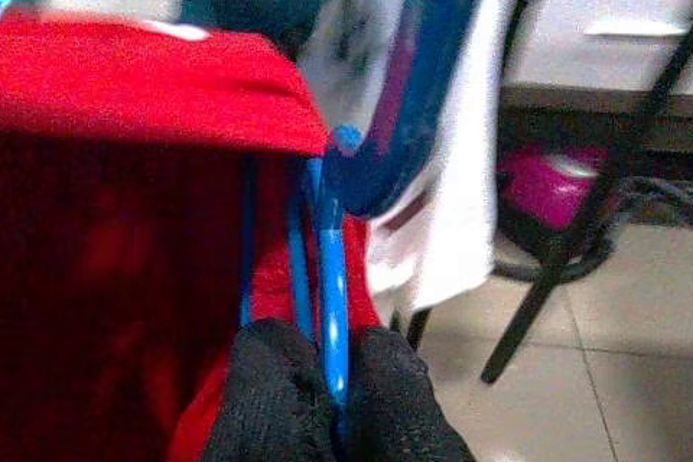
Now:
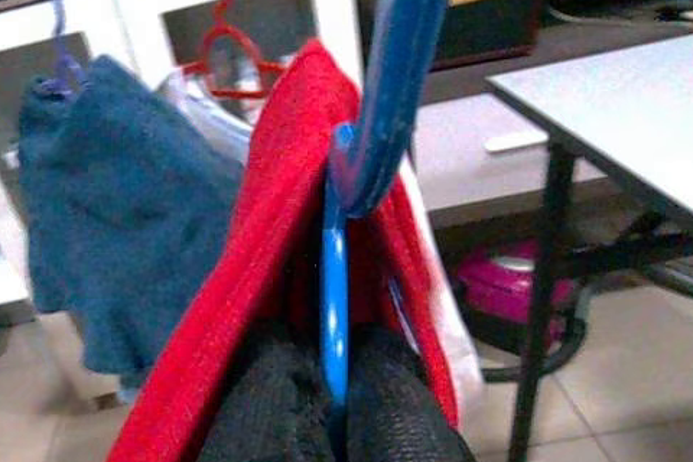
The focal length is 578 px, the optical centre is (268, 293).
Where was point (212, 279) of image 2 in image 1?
moved
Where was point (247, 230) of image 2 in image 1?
moved
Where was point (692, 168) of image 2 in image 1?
out of view
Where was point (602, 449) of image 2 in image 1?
[585, 363]
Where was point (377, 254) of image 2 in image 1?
moved
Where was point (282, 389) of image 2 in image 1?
on the gripper
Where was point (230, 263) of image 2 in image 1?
moved
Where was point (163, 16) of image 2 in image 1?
out of view
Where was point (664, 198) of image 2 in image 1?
out of view
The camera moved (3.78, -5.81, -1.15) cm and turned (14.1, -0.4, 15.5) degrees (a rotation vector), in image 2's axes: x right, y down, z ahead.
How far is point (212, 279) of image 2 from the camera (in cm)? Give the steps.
In image 1: it moved, so can't triangulate
Depth ≈ 8.2 cm
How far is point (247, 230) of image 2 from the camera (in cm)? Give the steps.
In image 1: it moved, so can't triangulate
Depth ≈ 8.5 cm
